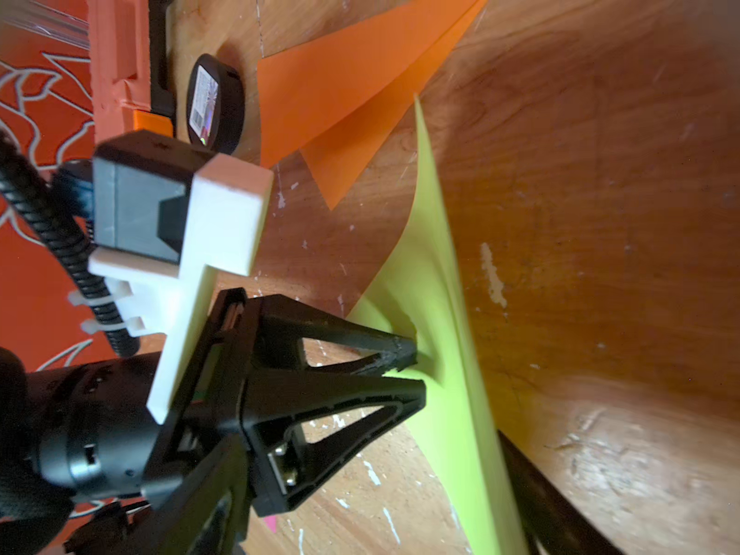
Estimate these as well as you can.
* **the spot at pixel (665,64) depth value:** 0.101 m
* **camera-nearest of the spot at pixel (186,75) and the spot at pixel (163,391):** The spot at pixel (163,391)
* **true distance the spot at pixel (163,391) to the spot at pixel (686,96):** 0.199 m
